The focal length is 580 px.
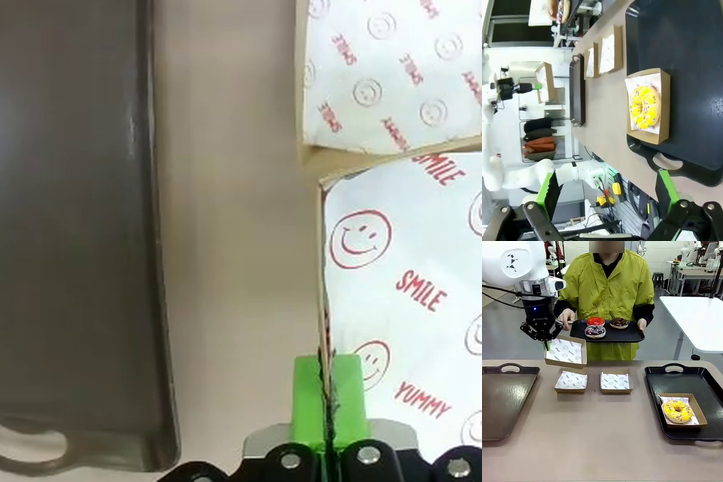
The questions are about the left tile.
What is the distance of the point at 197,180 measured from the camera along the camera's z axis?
14.88 inches

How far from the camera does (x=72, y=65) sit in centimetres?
36.4

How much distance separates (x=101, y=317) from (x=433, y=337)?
29.3cm

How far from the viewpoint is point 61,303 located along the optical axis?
413 millimetres

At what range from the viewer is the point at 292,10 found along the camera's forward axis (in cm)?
34.1

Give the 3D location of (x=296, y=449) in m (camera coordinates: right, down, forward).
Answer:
(0.010, 0.041, 0.108)

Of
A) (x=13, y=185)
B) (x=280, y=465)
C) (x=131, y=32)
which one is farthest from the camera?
(x=13, y=185)

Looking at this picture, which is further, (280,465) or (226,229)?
(226,229)

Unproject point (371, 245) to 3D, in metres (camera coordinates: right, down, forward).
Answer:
(0.035, 0.001, 0.153)

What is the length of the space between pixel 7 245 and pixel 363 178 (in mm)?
331

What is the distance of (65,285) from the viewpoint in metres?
0.408

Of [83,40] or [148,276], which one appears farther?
[148,276]

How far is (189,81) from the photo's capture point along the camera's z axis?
361 millimetres

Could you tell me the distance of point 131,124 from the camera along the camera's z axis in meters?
0.370

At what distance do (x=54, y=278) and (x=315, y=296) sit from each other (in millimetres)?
189

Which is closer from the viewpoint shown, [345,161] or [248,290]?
[345,161]

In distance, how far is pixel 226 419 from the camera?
0.427 m

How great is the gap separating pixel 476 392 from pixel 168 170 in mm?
256

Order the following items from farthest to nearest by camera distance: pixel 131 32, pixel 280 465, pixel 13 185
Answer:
pixel 13 185 → pixel 131 32 → pixel 280 465

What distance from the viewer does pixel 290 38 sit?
34.6cm

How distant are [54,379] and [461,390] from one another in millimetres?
342

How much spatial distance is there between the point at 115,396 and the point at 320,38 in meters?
0.300

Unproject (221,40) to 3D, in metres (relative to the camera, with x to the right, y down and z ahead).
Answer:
(-0.014, -0.127, 0.351)
